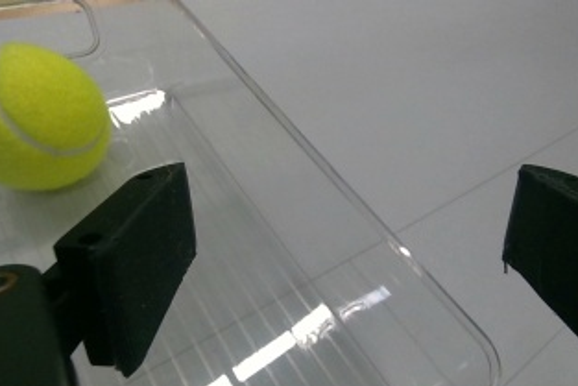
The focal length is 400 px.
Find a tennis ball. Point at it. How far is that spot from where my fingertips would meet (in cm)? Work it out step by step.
Where the fingertips would meet: at (342, 204), depth ≈ 10.8 cm
Tennis ball: at (19, 102), depth ≈ 16.4 cm
Ahead = object depth - fingertip depth = 16.4 - 10.8 = 5.6 cm
Right of the fingertips ≈ -13.1 cm
Down from the fingertips ≈ -4.5 cm
Total distance = √(ahead² + right² + down²) = √(5.6² + (-13.1)² + (-4.5)²) = 14.9 cm
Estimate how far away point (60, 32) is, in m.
0.297
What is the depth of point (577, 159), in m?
0.299
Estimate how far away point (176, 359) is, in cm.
16.5
